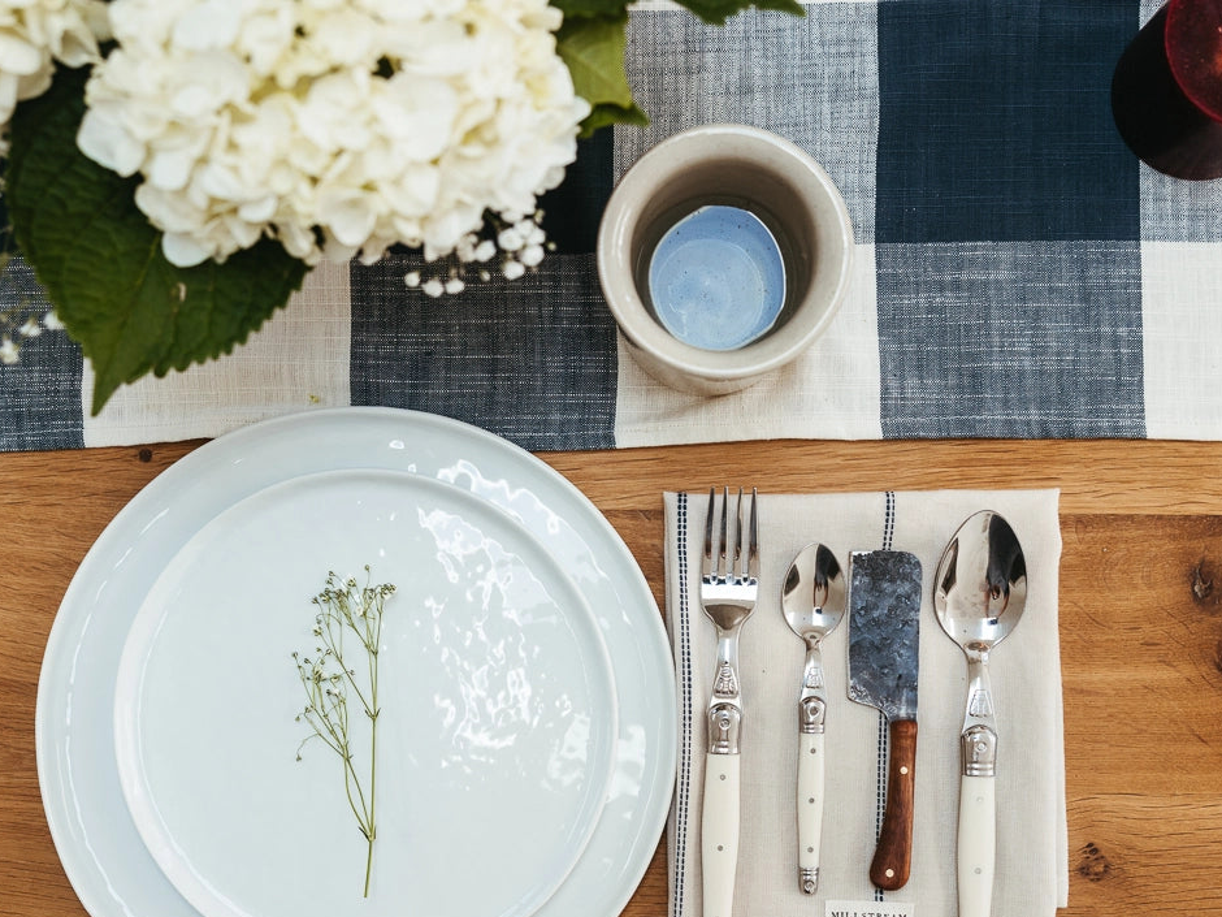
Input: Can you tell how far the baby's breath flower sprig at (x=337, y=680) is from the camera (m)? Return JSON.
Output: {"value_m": 0.620}
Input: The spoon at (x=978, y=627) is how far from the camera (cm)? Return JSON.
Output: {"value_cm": 62.9}
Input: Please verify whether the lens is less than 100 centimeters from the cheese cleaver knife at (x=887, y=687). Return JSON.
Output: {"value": true}
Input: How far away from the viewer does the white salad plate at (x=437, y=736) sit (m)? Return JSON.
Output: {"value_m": 0.625}
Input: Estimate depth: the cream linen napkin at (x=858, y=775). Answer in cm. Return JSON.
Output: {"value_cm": 63.1}
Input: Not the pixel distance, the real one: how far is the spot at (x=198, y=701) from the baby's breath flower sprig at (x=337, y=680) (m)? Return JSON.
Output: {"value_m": 0.063}
